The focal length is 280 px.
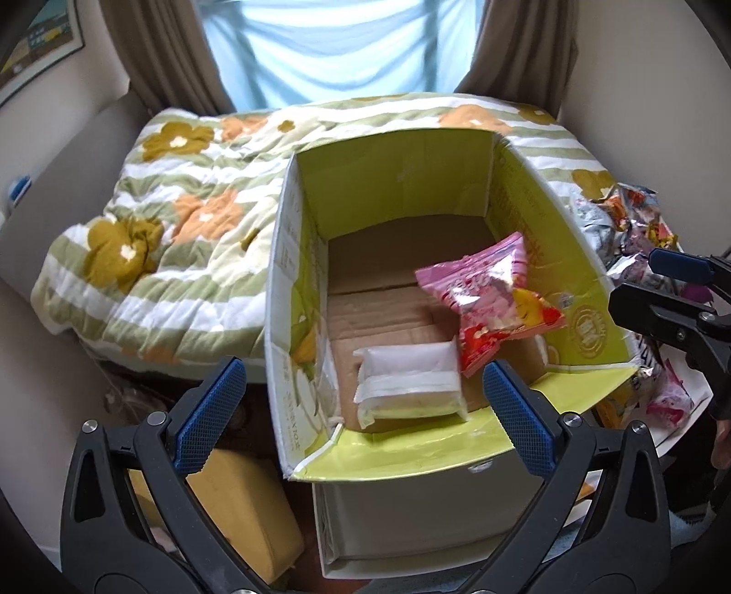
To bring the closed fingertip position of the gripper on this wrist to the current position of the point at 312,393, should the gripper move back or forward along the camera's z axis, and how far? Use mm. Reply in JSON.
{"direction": "forward", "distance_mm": 75}

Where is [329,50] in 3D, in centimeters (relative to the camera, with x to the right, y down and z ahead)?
(-17.3, -111.0, 101.2)

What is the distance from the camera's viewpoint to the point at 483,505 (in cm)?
18.1

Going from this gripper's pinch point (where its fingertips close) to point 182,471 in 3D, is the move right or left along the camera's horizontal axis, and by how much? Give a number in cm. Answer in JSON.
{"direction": "left", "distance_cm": 5.0}

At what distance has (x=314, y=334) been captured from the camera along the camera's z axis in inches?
9.68

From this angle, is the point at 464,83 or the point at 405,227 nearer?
the point at 405,227

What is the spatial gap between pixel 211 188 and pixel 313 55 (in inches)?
34.25

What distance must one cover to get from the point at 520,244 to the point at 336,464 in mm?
261

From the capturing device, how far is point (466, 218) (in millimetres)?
368

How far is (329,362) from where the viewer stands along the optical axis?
10.63 inches

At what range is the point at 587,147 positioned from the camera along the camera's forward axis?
0.897 metres

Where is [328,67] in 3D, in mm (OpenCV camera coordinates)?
(-183, -1052, 1095)

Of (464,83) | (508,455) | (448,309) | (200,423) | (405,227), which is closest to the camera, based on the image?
(200,423)

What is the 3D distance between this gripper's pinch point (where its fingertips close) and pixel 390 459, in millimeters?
90

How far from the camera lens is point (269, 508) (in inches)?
22.00

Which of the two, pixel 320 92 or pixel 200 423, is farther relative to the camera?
pixel 320 92

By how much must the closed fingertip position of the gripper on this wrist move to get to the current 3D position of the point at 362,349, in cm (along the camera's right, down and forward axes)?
(-0.2, 3.2, 14.1)

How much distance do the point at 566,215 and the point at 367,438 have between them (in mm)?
272

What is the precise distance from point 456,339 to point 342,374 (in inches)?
4.58

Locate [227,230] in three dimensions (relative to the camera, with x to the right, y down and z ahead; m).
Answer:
(-0.357, -0.130, 0.664)

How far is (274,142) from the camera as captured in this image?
865 millimetres

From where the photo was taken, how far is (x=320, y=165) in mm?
296

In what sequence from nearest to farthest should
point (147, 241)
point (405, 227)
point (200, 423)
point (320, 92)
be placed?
1. point (200, 423)
2. point (405, 227)
3. point (147, 241)
4. point (320, 92)

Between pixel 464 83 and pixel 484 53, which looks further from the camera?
pixel 464 83

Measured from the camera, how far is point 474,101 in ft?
3.113

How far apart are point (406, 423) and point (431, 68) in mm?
1548

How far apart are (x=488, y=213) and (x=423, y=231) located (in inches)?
3.76
